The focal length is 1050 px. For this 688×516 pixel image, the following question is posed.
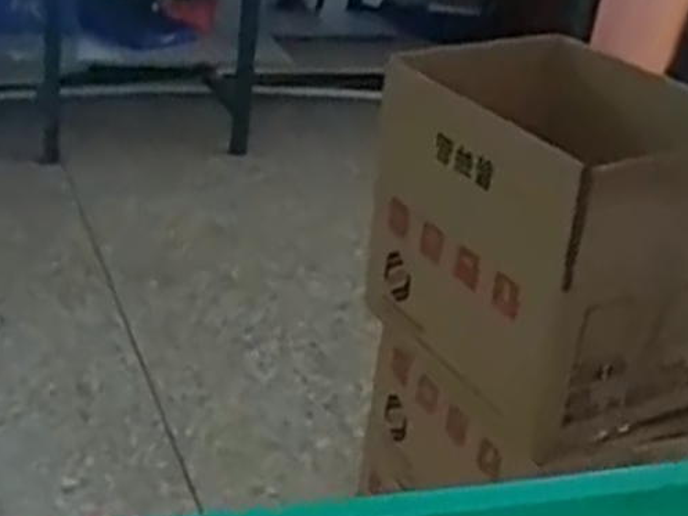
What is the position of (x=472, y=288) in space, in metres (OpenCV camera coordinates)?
(0.134, 0.032, 1.104)

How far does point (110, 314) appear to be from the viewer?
196.9cm

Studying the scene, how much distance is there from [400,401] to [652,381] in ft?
1.101

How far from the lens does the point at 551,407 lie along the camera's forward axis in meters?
1.042

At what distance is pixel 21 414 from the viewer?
5.601 ft

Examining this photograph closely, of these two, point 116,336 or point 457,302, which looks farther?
point 116,336

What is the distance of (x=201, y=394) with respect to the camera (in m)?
1.803

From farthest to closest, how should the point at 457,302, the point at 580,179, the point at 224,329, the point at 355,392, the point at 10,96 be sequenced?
the point at 10,96 > the point at 224,329 > the point at 355,392 > the point at 457,302 > the point at 580,179

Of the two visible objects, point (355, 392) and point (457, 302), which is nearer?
point (457, 302)

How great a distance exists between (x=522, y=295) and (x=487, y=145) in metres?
0.149

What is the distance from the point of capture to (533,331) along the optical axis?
100.6cm

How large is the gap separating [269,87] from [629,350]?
5.587ft

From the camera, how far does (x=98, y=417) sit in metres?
1.772

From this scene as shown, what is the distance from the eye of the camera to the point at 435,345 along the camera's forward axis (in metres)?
1.214

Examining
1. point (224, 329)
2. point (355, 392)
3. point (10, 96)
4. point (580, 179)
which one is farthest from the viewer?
point (10, 96)

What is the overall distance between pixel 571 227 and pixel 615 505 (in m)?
0.529

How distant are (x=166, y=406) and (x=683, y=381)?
0.948 metres

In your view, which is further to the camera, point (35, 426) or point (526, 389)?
point (35, 426)

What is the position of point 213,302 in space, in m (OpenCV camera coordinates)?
(-0.259, 0.088, 2.088)

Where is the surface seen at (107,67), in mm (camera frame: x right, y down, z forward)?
(-619, -500, 2723)

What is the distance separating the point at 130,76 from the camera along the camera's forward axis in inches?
109.57

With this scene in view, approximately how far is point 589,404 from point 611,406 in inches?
1.36

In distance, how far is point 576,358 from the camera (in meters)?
1.026
